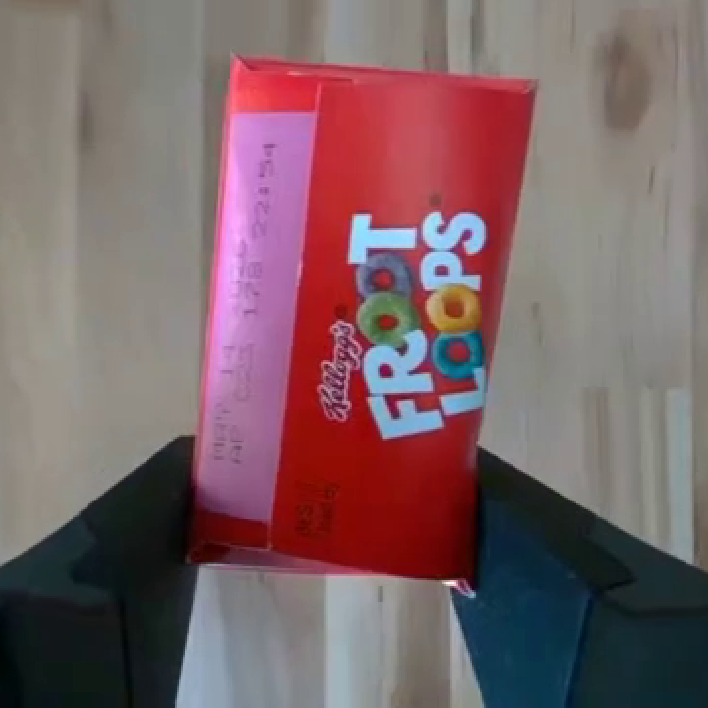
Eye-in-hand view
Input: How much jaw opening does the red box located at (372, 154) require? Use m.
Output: about 0.037 meters
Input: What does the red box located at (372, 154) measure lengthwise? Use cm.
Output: about 6.3 centimeters
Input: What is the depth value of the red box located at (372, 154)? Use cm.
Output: about 7.9 centimeters
